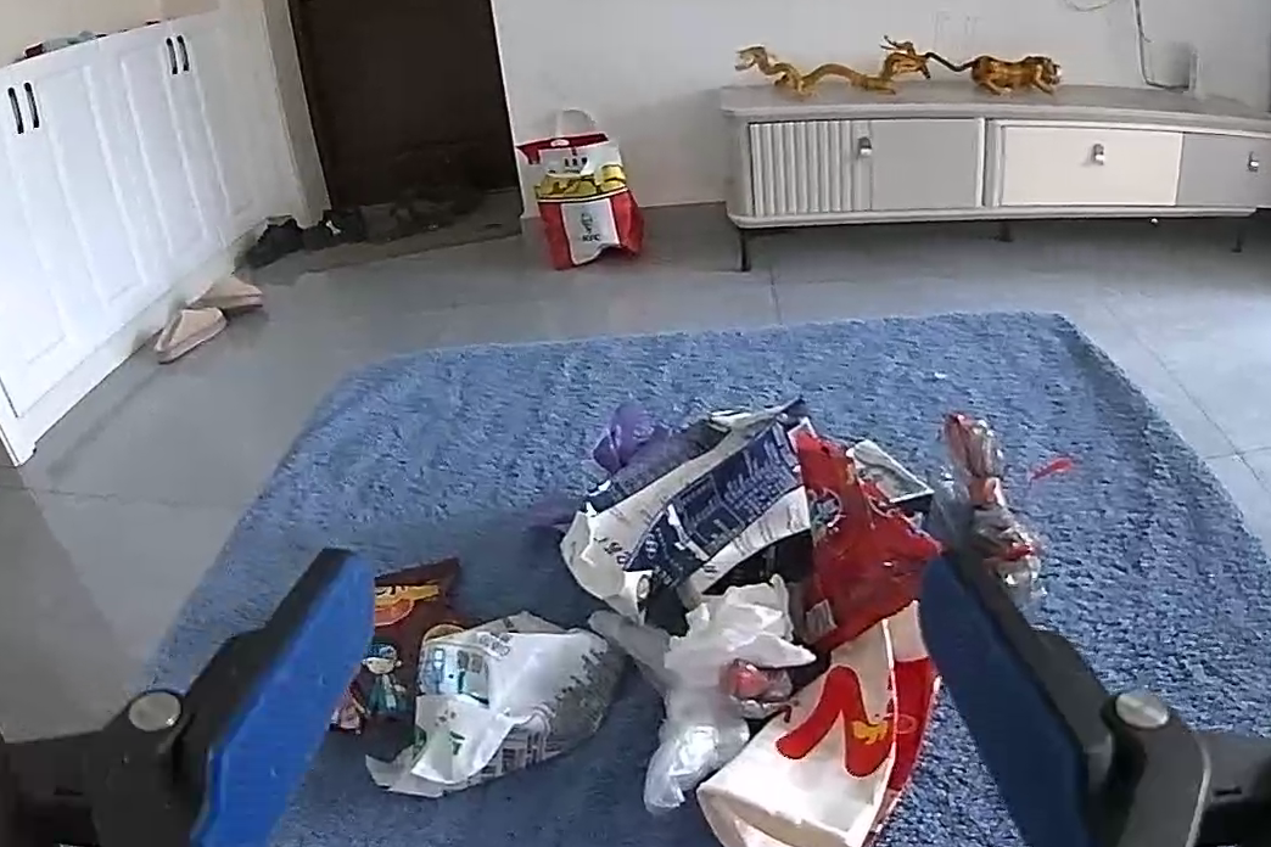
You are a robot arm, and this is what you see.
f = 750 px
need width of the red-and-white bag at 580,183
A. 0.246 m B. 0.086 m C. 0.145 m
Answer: A
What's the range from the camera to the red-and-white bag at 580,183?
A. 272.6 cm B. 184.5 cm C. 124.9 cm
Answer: B
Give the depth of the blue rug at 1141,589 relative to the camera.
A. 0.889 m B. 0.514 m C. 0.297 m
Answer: C
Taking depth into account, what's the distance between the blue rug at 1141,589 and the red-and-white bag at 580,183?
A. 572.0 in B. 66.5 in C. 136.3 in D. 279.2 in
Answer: B
